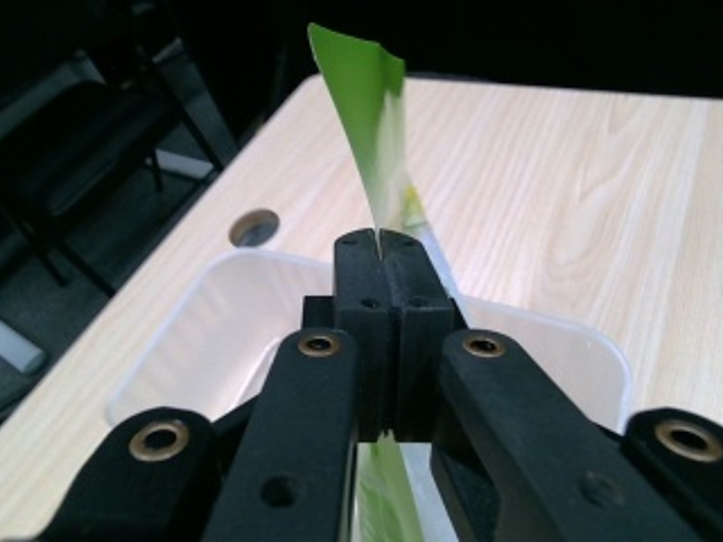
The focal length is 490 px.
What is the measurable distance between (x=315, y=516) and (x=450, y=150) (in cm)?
44.4

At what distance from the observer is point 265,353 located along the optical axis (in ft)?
1.16

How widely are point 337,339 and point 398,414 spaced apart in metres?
0.02

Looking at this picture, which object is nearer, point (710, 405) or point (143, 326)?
point (710, 405)

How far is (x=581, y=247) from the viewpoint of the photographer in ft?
1.19

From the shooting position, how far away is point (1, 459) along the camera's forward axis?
34.8 cm

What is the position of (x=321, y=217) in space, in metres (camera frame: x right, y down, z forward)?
(-0.036, -0.048, 0.440)

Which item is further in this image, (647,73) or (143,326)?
(647,73)

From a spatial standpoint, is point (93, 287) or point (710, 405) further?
point (93, 287)

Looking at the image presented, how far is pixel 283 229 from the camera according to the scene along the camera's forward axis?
441 millimetres

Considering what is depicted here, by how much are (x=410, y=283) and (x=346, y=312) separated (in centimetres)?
1.5

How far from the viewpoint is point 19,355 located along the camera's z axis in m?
1.23

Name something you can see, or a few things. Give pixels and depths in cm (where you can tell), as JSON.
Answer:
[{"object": "tub", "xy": [190, 328], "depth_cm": 29.6}, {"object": "pouch", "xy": [367, 136]}]

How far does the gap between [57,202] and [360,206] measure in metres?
0.80

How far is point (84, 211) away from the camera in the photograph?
99.8 cm

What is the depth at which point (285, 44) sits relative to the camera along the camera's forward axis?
125.6 cm

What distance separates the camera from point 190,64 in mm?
2016

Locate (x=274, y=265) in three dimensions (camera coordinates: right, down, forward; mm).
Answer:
(-54, -3, 303)
